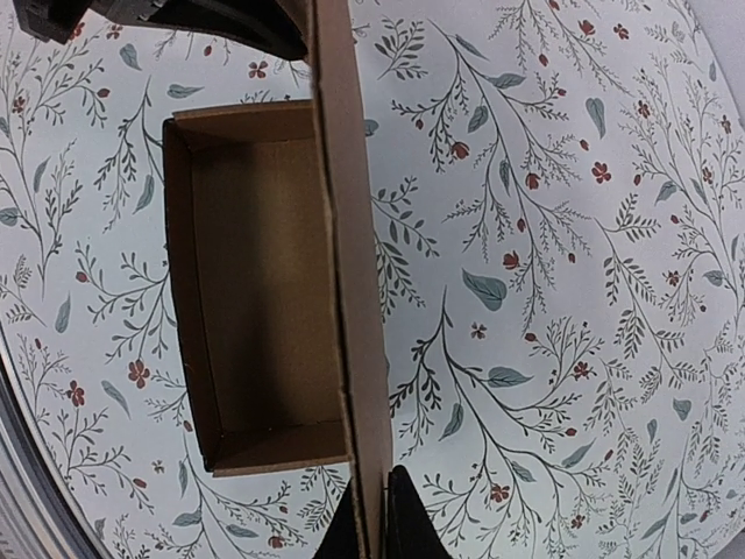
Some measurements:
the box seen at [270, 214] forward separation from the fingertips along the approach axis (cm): 16.1
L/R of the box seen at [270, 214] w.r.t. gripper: left
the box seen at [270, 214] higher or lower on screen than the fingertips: higher
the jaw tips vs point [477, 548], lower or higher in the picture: higher
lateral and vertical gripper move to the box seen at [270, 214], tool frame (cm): left 6.2, up 2.5
